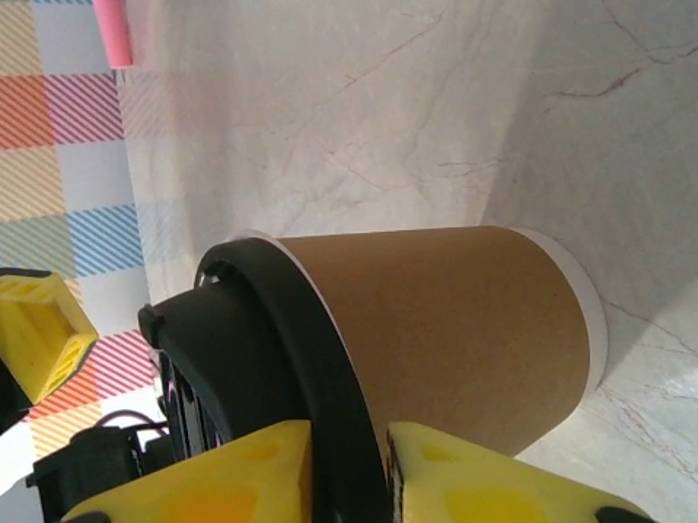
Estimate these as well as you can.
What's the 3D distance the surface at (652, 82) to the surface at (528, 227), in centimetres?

5.7 cm

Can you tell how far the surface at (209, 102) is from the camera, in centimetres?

41.1 cm

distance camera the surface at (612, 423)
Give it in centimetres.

16.9 cm

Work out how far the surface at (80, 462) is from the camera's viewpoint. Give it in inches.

18.4 in

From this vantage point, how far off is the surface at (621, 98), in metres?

0.146 m

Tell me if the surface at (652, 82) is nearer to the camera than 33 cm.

yep

